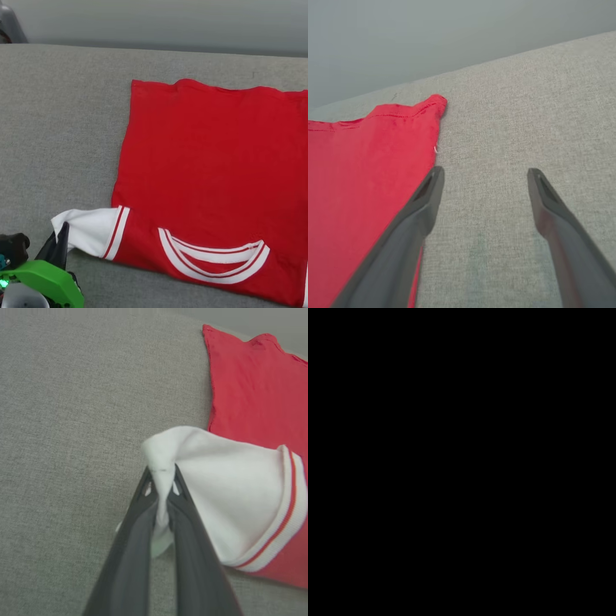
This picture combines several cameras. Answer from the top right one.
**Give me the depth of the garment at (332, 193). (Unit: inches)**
10.0 in.

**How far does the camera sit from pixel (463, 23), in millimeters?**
443 mm.

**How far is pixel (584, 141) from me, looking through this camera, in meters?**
0.189 m.

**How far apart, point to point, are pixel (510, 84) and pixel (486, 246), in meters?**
0.196 m.

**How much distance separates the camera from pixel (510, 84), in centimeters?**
26.7 cm.

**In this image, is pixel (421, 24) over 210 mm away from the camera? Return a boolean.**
True

